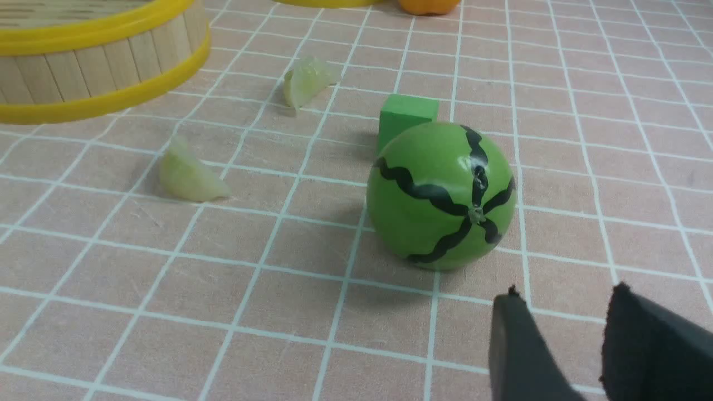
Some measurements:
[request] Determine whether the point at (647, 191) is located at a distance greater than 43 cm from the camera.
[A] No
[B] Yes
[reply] [A]
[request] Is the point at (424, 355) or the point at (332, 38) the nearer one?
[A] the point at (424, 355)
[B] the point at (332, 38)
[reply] [A]
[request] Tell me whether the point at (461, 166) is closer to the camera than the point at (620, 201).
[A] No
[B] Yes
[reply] [B]
